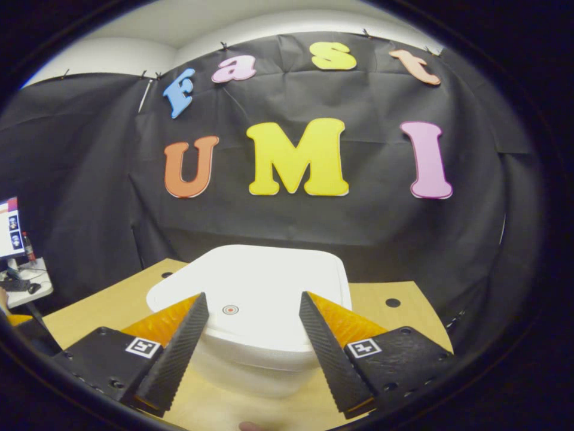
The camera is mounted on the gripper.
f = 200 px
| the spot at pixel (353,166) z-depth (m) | 0.567 |
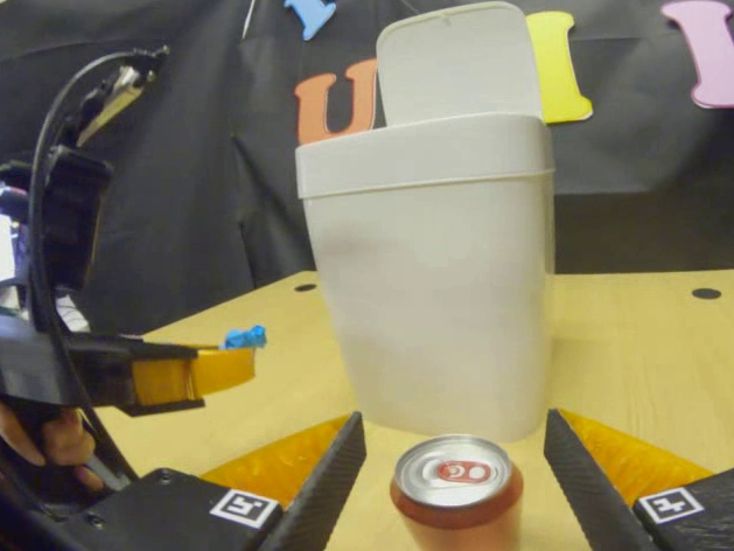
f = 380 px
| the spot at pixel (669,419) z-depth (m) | 0.231 |
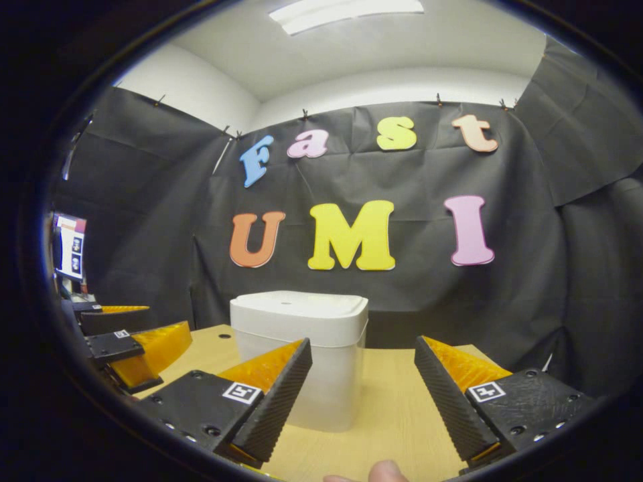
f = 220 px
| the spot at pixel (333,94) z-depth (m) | 1.499 |
